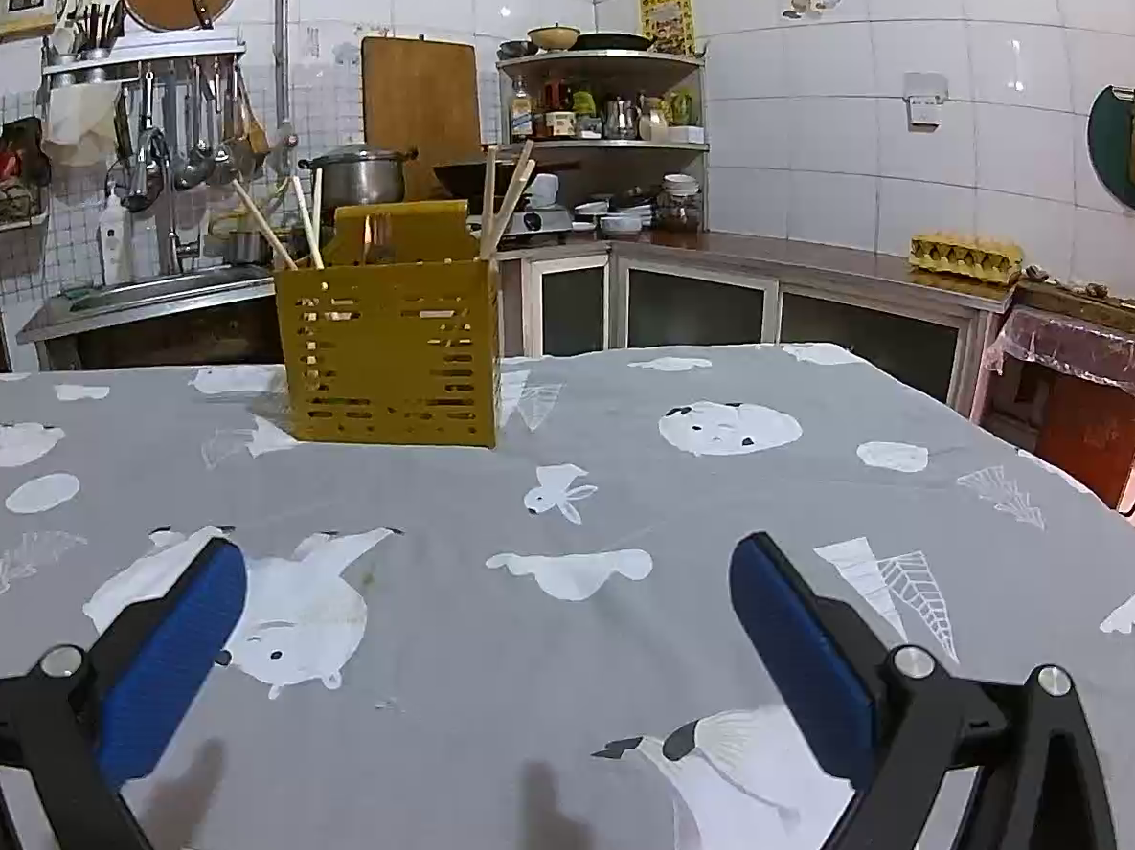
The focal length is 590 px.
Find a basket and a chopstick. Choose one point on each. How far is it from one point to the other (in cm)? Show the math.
Basket: pixel (389, 347), depth ≈ 39.5 cm
Chopstick: pixel (309, 227), depth ≈ 44.2 cm
Gap in the image plane ≈ 12.2 cm
Depth gap = 44.2 - 39.5 = 4.7 cm
Straight-line distance = √(gap in the image plane² + depth gap²) = √(12.2² + 4.7²) = 13.1 cm
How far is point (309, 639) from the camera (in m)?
0.22
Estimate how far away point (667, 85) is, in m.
1.92
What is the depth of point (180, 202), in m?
1.43
